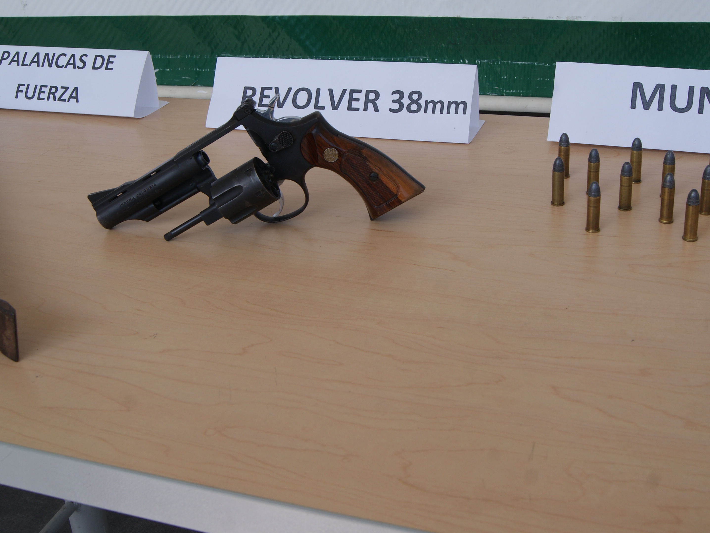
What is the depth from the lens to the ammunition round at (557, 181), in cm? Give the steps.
Edges: (558, 157), (557, 206)
True size across the line of sight ≈ 3.9 cm
Size in pixels = √((558 − 557)² + (206 − 157)²) = 49 px
Focal length ≈ 880 px
Distance from the camera = focal length × true size ÷ size in pixels = 880 × 3.9 ÷ 49 = 70.0 cm
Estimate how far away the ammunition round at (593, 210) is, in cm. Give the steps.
Edges: (593, 181), (592, 232)
True size across the line of sight ≈ 3.8 cm
Size in pixels = √((593 − 592)² + (232 − 181)²) = 51 px
Distance from the camera = focal length × true size ÷ size in pixels = 880 × 3.8 ÷ 51 = 65.6 cm
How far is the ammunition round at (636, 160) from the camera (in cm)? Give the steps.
Edges: (636, 137), (634, 183)
True size across the line of sight ≈ 3.8 cm
Size in pixels = √((636 − 634)² + (183 − 137)²) = 46 px
Distance from the camera = focal length × true size ÷ size in pixels = 880 × 3.8 ÷ 46 = 72.7 cm
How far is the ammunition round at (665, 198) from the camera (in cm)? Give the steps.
Edges: (669, 173), (666, 223)
True size across the line of sight ≈ 3.8 cm
Size in pixels = √((669 − 666)² + (223 − 173)²) = 50 px
Distance from the camera = focal length × true size ÷ size in pixels = 880 × 3.8 ÷ 50 = 66.9 cm
